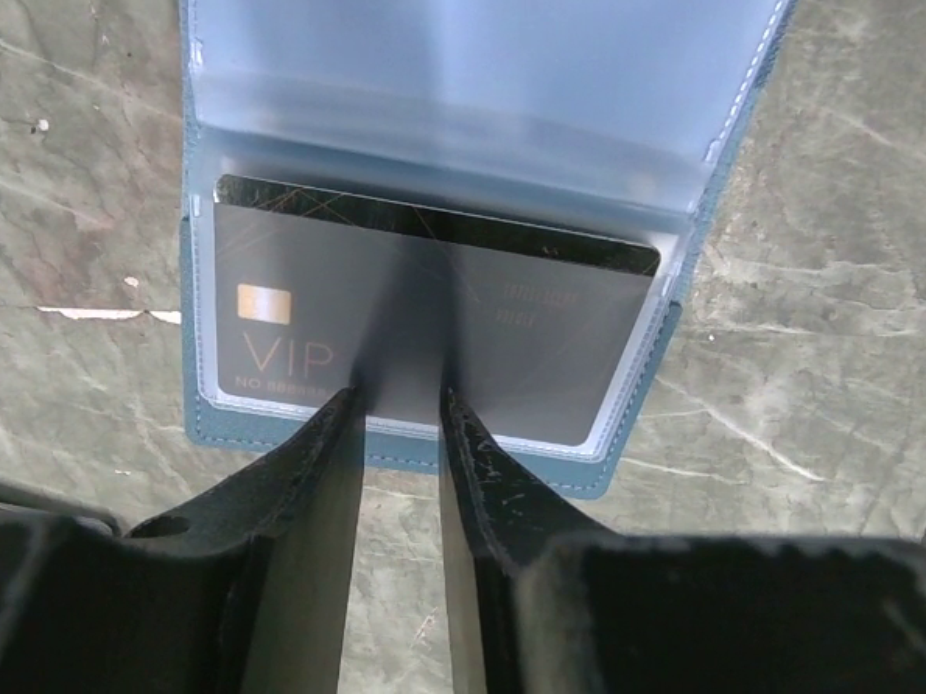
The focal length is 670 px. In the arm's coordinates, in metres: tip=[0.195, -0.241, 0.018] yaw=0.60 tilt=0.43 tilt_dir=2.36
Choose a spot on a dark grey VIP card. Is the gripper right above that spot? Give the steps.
Dark grey VIP card: at (378, 290)
Spot straight below the gripper: (403, 396)
Offset right in the image ≈ -0.004 m
Offset up in the image ≈ 0.027 m
Image right, in the arm's axes = (cos(yaw), sin(yaw)) = (cos(0.60), sin(0.60)) = (0.825, 0.565)
Image up, in the arm's axes = (-sin(yaw), cos(yaw)) = (-0.565, 0.825)
Move = offset right × image right + offset up × image up = -0.004 × (0.825, 0.565) + 0.027 × (-0.565, 0.825) = (-0.019, 0.020) m
Target = tip + move = (0.195, -0.241) + (-0.019, 0.020) = (0.176, -0.221) m
Length of the move = √((-0.019)² + 0.020²) = 0.028 m
Lined up (within 0.02 m)? 0.028 ≥ 0.02, so no
